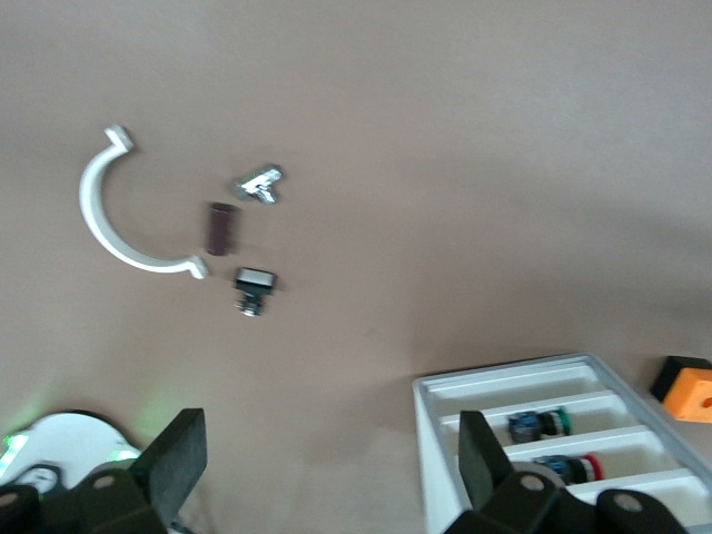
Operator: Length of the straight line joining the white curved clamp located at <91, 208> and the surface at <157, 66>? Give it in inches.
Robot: About 7.3 inches.
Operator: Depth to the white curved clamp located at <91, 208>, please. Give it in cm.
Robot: About 51.2 centimetres.
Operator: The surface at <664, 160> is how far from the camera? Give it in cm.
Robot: About 55.2 centimetres.
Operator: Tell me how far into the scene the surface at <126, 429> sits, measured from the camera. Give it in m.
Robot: About 0.678 metres.
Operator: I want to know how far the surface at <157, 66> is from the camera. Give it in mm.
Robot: About 469 millimetres.
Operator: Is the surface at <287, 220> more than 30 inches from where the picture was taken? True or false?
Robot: False.
